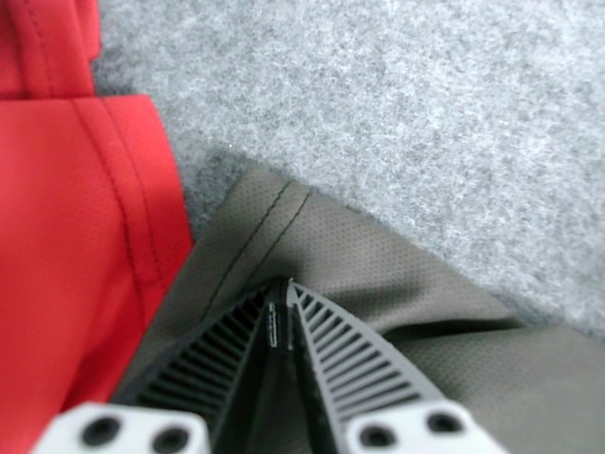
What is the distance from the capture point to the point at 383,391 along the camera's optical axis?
85 mm

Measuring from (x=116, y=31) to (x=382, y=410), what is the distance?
0.136m

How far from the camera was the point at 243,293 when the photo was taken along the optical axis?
131 millimetres

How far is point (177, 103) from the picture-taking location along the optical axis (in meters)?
0.144

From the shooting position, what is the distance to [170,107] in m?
0.143

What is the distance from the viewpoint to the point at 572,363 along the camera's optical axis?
0.138m

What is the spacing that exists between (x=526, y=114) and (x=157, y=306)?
5.63 inches

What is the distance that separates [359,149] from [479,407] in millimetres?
90

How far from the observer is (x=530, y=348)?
13.9cm

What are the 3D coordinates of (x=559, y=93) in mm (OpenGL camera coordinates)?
(96, 47, -155)

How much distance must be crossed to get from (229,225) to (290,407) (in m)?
0.057

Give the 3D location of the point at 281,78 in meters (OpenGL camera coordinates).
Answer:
(-0.005, 0.050, -0.146)

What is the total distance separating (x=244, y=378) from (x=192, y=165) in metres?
0.078

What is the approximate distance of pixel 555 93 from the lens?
15.5 centimetres

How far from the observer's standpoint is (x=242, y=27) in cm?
14.4

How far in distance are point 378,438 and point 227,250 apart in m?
0.076

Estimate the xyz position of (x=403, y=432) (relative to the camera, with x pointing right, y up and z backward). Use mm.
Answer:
(18, -35, -72)

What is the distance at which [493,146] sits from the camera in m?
0.153
